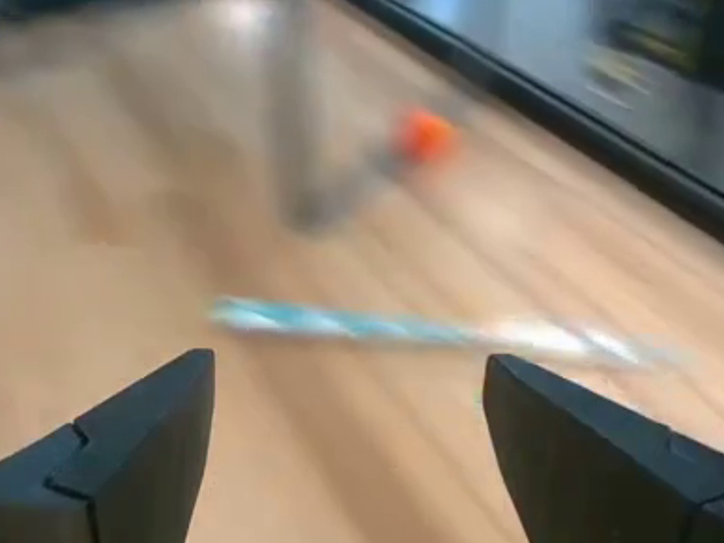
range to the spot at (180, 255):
34 centimetres
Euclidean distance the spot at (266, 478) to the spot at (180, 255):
14 centimetres
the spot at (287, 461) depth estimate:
25 centimetres
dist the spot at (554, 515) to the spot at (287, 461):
18 centimetres
